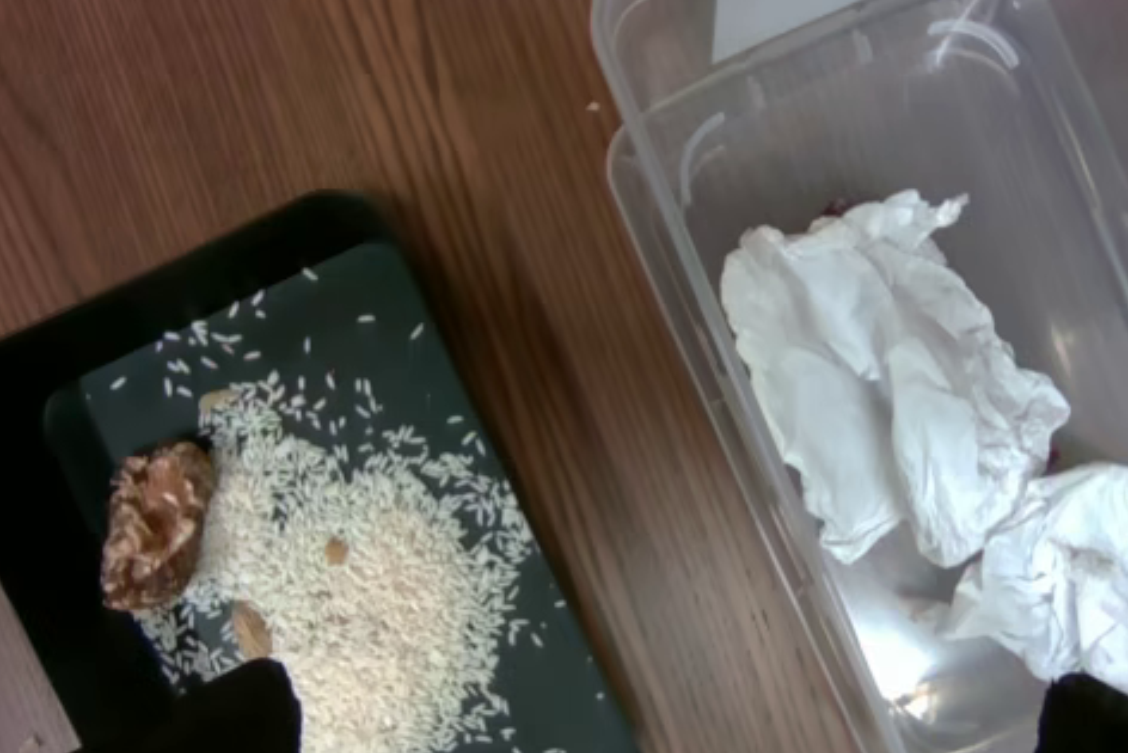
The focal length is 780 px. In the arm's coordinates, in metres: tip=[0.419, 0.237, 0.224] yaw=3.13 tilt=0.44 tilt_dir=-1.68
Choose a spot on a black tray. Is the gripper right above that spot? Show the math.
Black tray: pixel (34, 426)
Spot straight below the gripper: (645, 499)
Gap right in the picture ≈ -0.247 m
Gap up in the picture ≈ 0.029 m
Picture right, in the arm's axes = (cos(yaw), sin(yaw)) = (cos(3.13), sin(3.13)) = (-1.000, 0.012)
Picture up, in the arm's axes = (-sin(yaw), cos(yaw)) = (-0.012, -1.000)
Move = gap right × picture right + gap up × picture up = -0.247 × (-1.000, 0.012) + 0.029 × (-0.012, -1.000) = (0.247, -0.032) m
New position = tip + move = (0.419, 0.237) + (0.247, -0.032) = (0.666, 0.205) m
Distance to move = √(0.247² + (-0.032)²) = 0.249 m
Lined up (within 0.02 m)? 0.249 ≥ 0.02, so no
